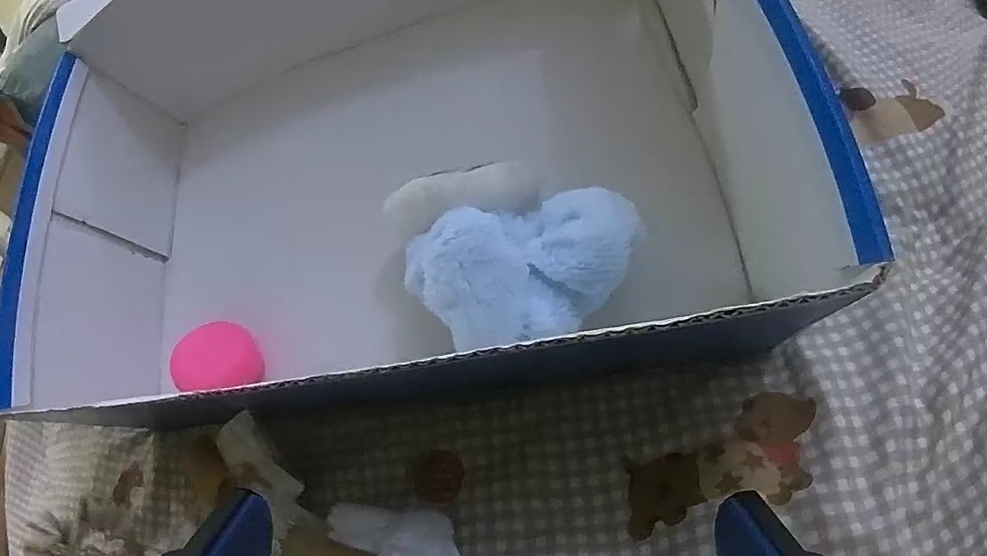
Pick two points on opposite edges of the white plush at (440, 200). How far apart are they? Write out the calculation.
Physical size ≈ 6.2 cm
Edges: (386, 216), (535, 175)
Size in the image = √((535 − 386)² + (216 − 175)²) = 155 px
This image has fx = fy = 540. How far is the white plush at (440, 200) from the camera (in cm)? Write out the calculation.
Distance = focal length × physical size ÷ size in the image = 540 × 6.2 ÷ 155 = 21.6 cm
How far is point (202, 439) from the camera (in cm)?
24.3
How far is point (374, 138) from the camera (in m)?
0.267
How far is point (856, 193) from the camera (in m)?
0.089
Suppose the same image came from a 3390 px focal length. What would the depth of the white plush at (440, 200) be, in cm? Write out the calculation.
Distance = focal length × physical size ÷ size in the image = 3390 × 6.2 ÷ 155 = 135.6 cm
